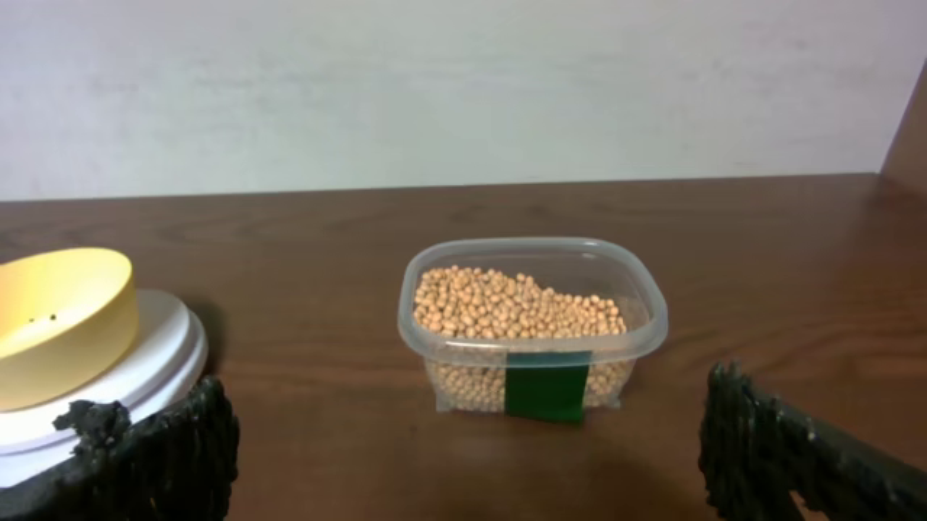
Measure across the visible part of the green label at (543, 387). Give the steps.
Actual size ≈ 4.4 cm
Opposite edges: (506, 387), (584, 387)
Apparent size = 584 - 506 = 78 px
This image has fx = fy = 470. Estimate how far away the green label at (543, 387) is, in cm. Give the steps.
Depth = focal length × actual size / apparent size = 470 × 4.4 / 78 = 26.5 cm
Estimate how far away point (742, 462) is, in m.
0.08
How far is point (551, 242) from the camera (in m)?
0.34
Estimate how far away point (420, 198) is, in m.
0.59
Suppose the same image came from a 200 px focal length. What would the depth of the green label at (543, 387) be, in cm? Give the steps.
Depth = focal length × actual size / apparent size = 200 × 4.4 / 78 = 11.3 cm
